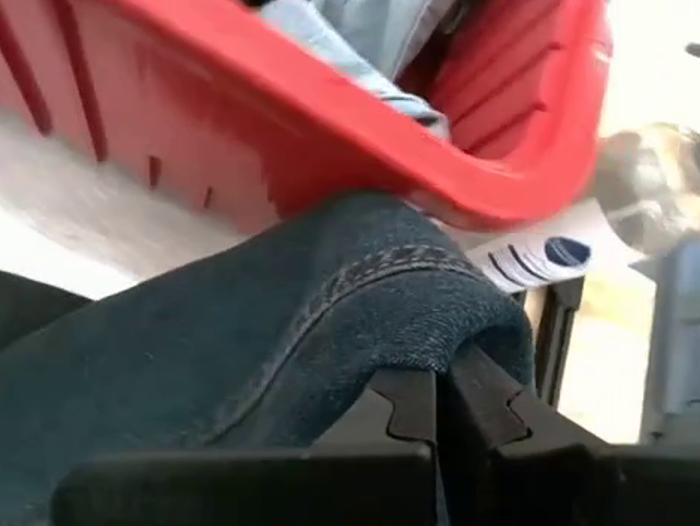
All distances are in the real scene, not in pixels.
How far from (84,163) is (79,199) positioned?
0.025 meters

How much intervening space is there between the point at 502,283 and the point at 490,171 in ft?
0.633

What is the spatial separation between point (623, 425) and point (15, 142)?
20.94 inches

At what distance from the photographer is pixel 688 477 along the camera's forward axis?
0.033m

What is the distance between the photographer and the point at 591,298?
18.05 inches

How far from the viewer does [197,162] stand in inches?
9.61

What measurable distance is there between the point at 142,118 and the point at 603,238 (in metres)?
0.235

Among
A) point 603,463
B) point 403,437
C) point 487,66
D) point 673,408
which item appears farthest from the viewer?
point 673,408

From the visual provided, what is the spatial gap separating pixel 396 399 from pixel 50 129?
0.307 meters

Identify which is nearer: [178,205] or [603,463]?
[603,463]

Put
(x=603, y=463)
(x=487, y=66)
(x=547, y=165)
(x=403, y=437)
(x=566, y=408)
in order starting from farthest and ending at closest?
(x=566, y=408) → (x=487, y=66) → (x=547, y=165) → (x=403, y=437) → (x=603, y=463)

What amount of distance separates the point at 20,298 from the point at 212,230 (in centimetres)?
11.6

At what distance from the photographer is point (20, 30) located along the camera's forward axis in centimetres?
19.4

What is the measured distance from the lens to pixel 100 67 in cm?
19.0

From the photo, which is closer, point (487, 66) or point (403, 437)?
point (403, 437)

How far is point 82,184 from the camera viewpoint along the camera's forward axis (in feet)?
1.045

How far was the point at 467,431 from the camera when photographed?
71 millimetres

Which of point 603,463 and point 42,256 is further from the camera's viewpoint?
point 42,256

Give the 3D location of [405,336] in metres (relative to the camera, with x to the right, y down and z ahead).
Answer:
(0.010, 0.014, 0.089)

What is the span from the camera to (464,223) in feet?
0.535

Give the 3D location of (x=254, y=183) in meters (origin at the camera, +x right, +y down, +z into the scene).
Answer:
(-0.044, -0.037, 0.229)

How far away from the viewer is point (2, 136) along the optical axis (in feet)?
1.011

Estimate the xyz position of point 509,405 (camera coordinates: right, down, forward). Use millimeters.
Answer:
(23, 20, 67)
